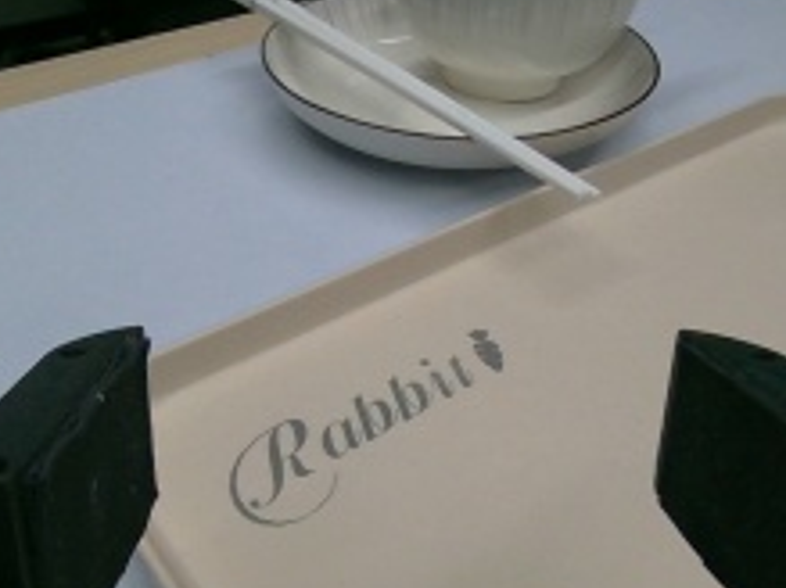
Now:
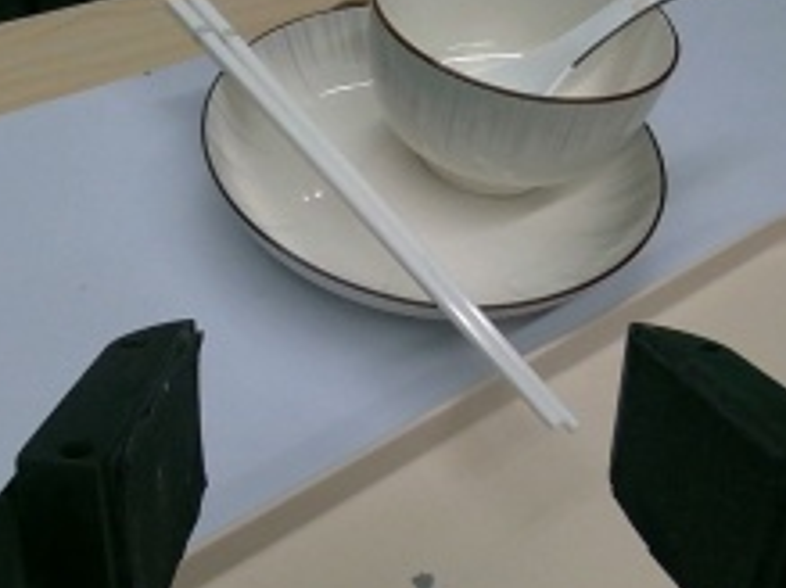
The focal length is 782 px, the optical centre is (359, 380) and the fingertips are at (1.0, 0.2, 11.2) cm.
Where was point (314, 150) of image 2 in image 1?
[357, 49]
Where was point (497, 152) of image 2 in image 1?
[509, 36]
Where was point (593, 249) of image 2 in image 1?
[606, 103]
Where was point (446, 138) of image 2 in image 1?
[466, 30]
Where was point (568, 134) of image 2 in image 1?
[566, 6]
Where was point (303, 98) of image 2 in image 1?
[344, 33]
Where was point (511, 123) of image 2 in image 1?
[516, 2]
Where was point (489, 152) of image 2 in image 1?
[503, 39]
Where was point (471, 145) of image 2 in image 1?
[487, 34]
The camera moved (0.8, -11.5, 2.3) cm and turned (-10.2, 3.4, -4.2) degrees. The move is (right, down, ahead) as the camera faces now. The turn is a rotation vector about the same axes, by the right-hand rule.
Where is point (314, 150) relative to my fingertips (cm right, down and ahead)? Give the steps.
Match in image 1: (357, 49)
Lens distortion: small
With the camera's turn undone = (357, 49) rotated by (10.2, -3.4, 4.2) degrees = (340, -132)
Disparity in y = -132 − 150 = -282 px
Pixels from centre = -132 − 380 = -512 px
Depth = (focal length × move down − pixels from centre × move ahead) / disparity = (782 × (-11.5) − (-512) × 2.3) / (-282) = (-8993 − (-1177.6)) / (-282) = -7815.4 / (-282) = 27.7 cm
Right of the camera = (x − centre x) × depth / focal length = (314 − 359) × 27.7 / 782 = -1.6 cm
Down from the camera = (y − centre y) × depth / focal length = (150 − 380) × 27.7 / 782 = -8.1 cm
Offset = (right, down, depth) − fingertips = (-1.6, -8.1, 27.7) − (1.0, 0.2, 11.2) = (-2.6, -8.3, 16.5) cm
If I closed now, would that point be between the fingertips? no
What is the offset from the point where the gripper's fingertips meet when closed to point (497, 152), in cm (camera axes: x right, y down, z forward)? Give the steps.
Match in image 1: (509, 36)
Lens distortion: small
With the camera's turn undone = (509, 36) rotated by (10.2, -3.4, 4.2) degrees = (506, -129)
Disparity in y = -129 − 152 = -281 px
Pixels from centre = -129 − 380 = -509 px
Depth = (focal length × move down − pixels from centre × move ahead) / disparity = (782 × (-11.5) − (-509) × 2.3) / (-281) = (-8993 − (-1170.7)) / (-281) = -7822.3 / (-281) = 27.8 cm
Right of the camera = (x − centre x) × depth / focal length = (497 − 359) × 27.8 / 782 = 4.9 cm
Down from the camera = (y − centre y) × depth / focal length = (152 − 380) × 27.8 / 782 = -8.1 cm
Offset = (right, down, depth) − fingertips = (4.9, -8.1, 27.8) − (1.0, 0.2, 11.2) = (3.9, -8.3, 16.6) cm
If I closed now, would that point be between the fingertips? no
